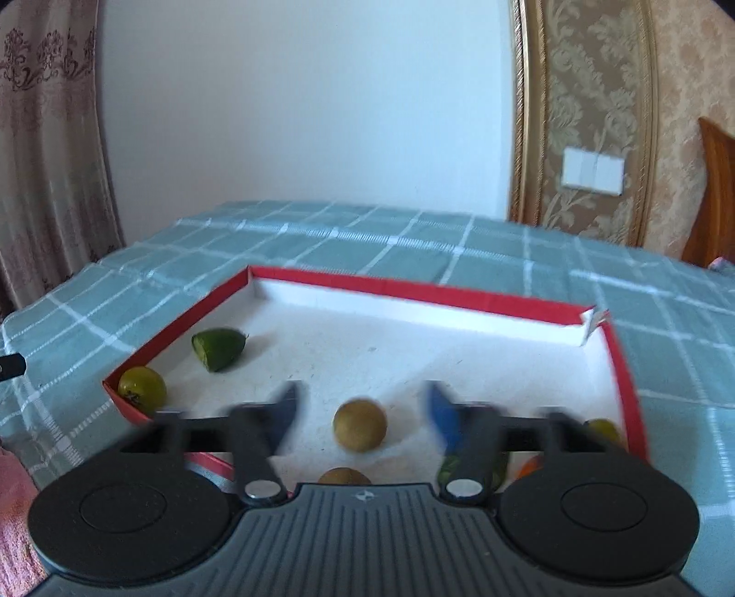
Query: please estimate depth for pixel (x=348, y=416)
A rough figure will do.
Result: 17 centimetres.
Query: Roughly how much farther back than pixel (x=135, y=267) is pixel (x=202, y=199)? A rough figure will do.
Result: 47 centimetres.
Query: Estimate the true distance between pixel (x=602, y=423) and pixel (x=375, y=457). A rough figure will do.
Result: 13 centimetres.
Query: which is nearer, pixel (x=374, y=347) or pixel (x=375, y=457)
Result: Pixel (x=375, y=457).
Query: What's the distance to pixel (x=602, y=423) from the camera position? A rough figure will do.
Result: 14 centimetres.
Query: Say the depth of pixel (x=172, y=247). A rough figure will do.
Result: 49 centimetres.
